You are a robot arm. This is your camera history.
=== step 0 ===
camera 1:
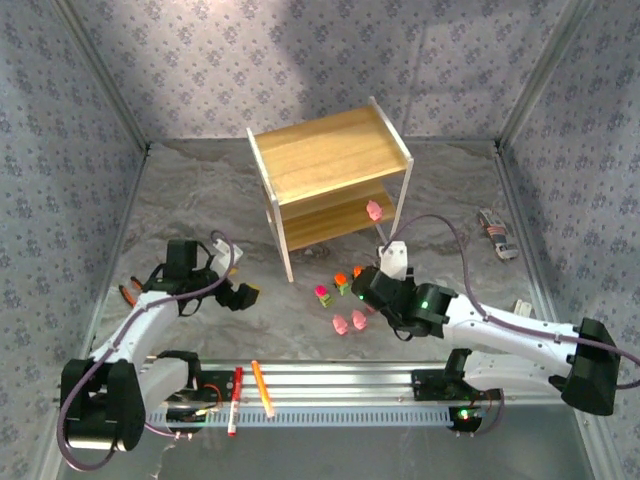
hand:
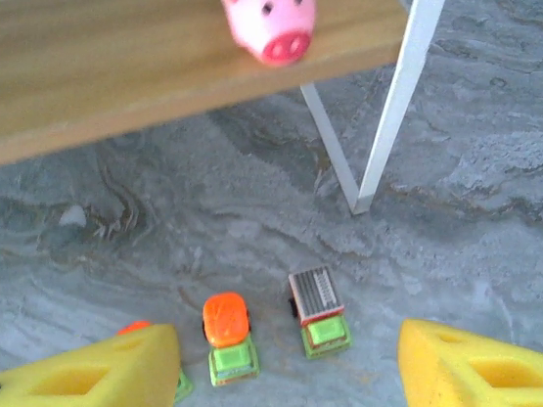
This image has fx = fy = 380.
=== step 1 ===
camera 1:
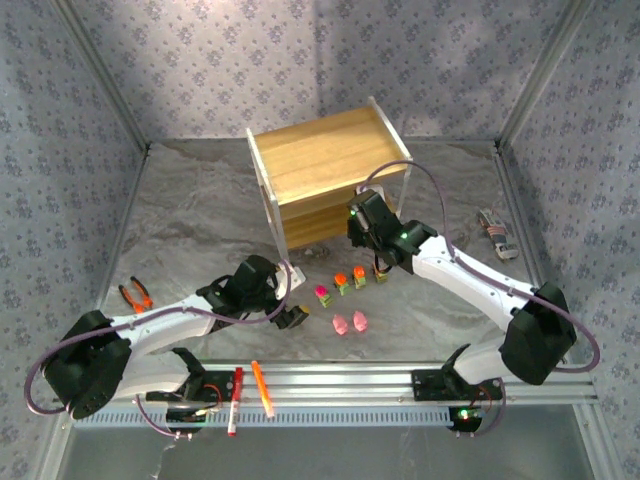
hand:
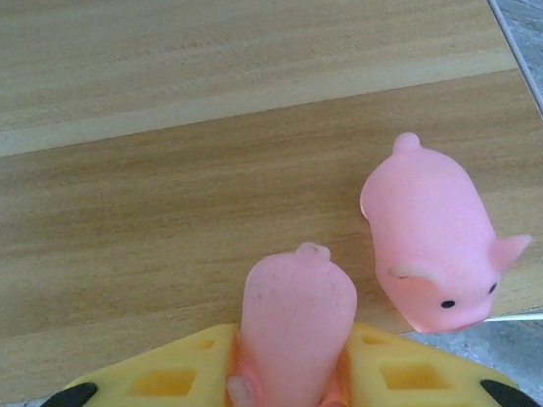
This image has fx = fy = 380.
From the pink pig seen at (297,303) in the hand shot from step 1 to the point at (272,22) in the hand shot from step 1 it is 11.0 centimetres.
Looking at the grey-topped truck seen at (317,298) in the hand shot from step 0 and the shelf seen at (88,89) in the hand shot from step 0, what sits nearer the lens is the shelf.
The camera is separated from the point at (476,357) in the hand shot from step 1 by 24.5 centimetres.
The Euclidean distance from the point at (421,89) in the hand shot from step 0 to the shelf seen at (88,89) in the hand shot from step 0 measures 28.4 centimetres.
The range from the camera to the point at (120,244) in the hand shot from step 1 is 11.9 centimetres.
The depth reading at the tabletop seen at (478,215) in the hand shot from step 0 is 27.8 centimetres.
